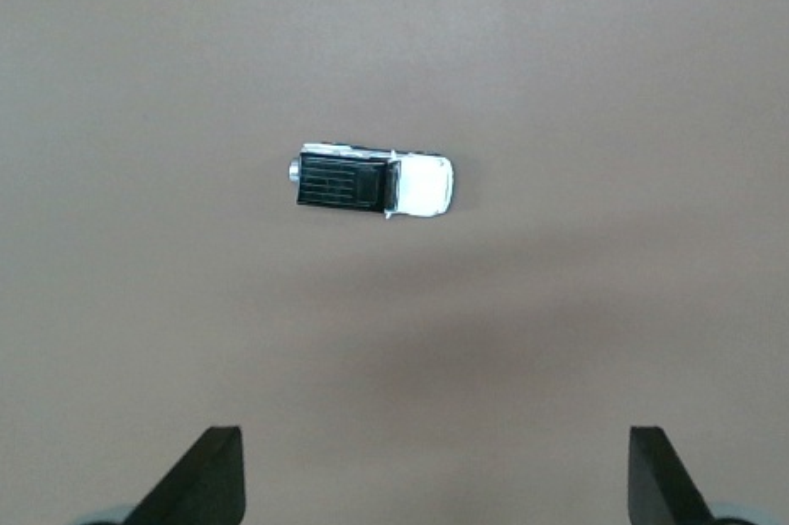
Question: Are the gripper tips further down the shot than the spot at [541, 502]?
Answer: No.

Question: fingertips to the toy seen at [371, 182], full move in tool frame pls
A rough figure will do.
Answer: It's 76 millimetres left, 38 millimetres up and 364 millimetres forward.

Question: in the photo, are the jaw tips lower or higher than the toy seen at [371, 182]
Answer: The jaw tips are lower in the photo.

